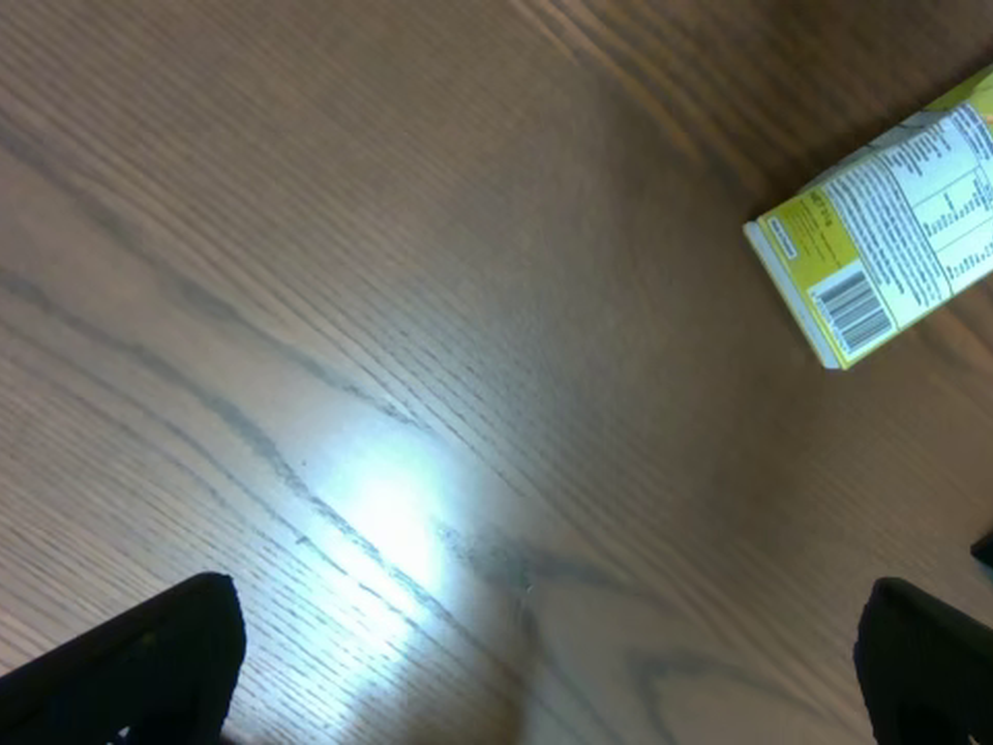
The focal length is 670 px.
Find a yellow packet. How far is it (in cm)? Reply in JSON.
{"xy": [987, 172], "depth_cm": 28.7}
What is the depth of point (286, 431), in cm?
33.4
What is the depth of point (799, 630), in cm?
34.8
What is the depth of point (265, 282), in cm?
32.5
